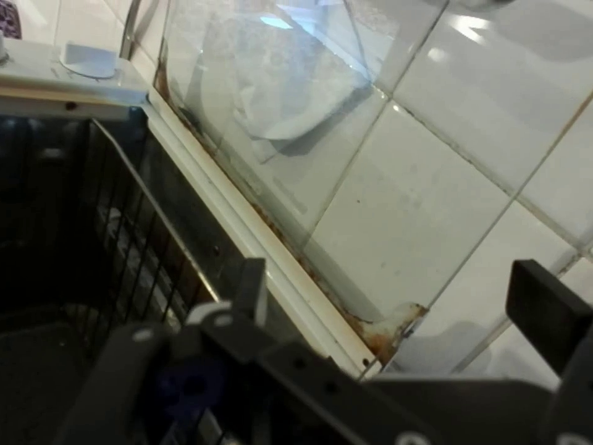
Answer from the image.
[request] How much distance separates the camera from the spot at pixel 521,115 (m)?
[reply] Depth: 0.188 meters.
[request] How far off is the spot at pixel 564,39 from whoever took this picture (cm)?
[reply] The spot at pixel 564,39 sits about 17.4 centimeters away.
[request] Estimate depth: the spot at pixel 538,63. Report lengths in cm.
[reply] The depth is 18.1 centimeters.
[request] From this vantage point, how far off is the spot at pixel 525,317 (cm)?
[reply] About 14.7 centimeters from the camera.
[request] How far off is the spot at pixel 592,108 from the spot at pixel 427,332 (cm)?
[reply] Straight line: 12.5 centimeters.
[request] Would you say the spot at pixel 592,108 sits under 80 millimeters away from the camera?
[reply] No
